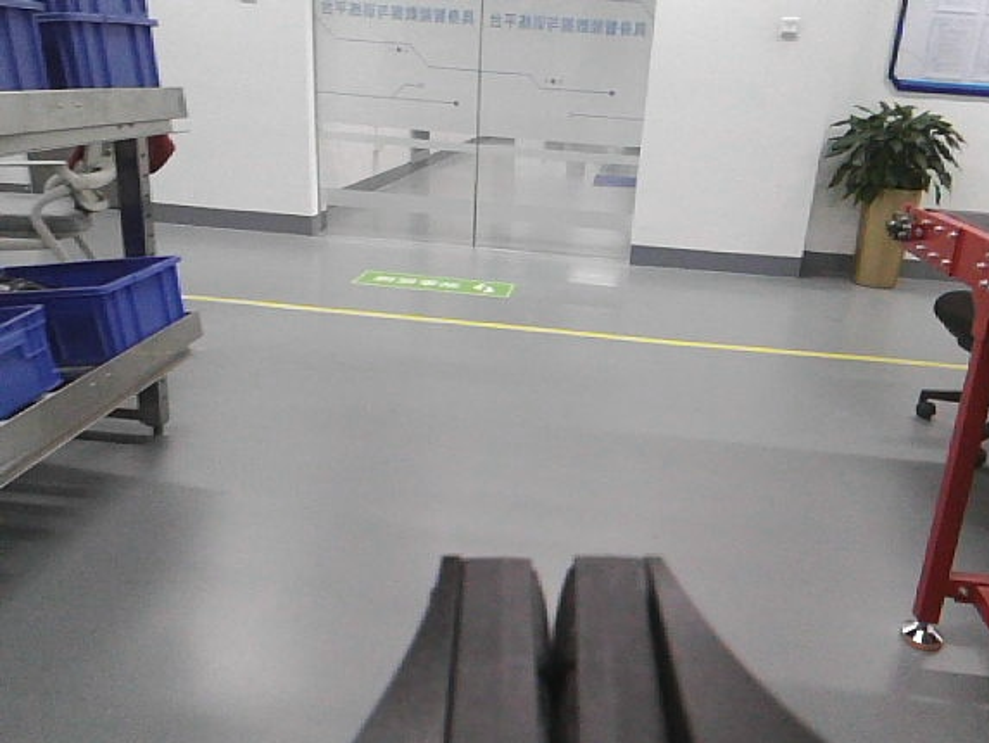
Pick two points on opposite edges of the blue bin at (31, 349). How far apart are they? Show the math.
Actual span ≈ 18.2 cm
Endpoints: (31, 306), (31, 401)
Span in the image = 401 − 306 = 95 px
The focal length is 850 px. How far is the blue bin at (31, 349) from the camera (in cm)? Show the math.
Depth = focal length × actual span ÷ span in the image = 850 × 18.2 ÷ 95 = 162.8 cm
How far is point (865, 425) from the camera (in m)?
2.74
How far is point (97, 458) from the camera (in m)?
2.17
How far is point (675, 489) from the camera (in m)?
2.23
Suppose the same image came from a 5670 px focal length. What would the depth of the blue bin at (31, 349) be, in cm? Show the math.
Depth = focal length × actual span ÷ span in the image = 5670 × 18.2 ÷ 95 = 1086.3 cm
